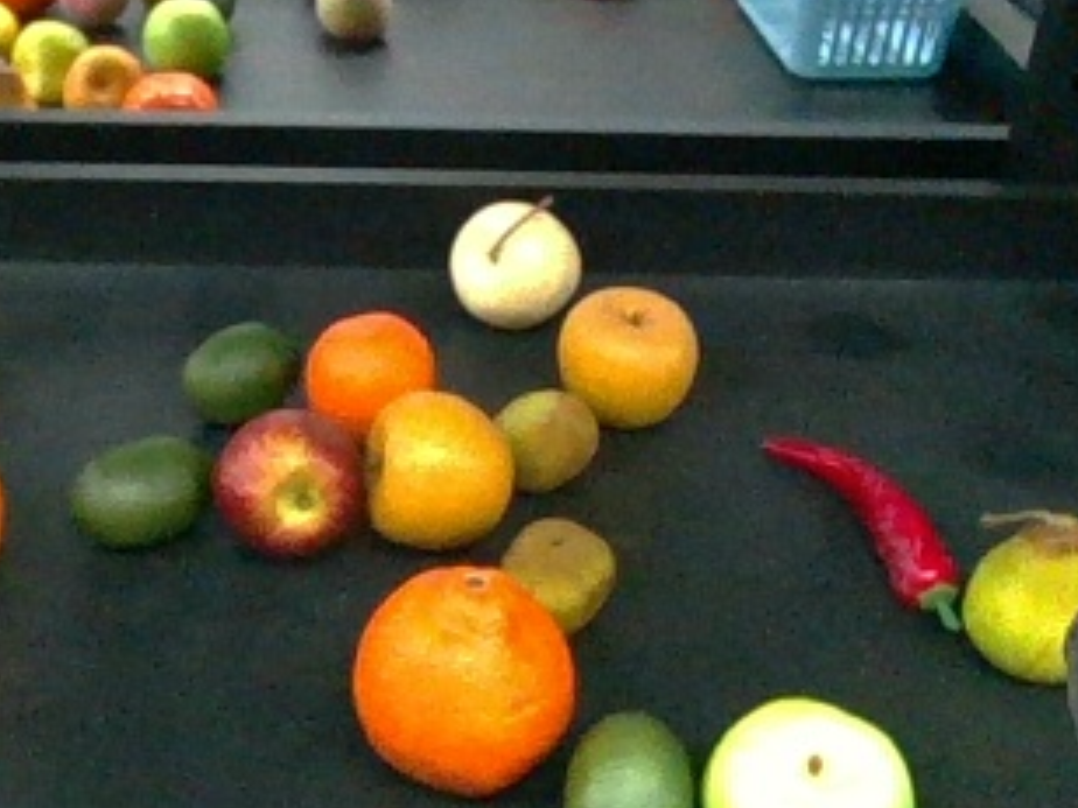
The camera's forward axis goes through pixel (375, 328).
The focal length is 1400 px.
In the camera's frame, with x right, y down, z forward, what is the (x, y, z) position of the yellow-green pear in inches?
Answer:
(12.2, 4.9, 25.5)
Estimate the offset from the camera to the red chili in inches, expressed along x right, y down, z forward.
Answer:
(11.0, 4.2, 28.8)
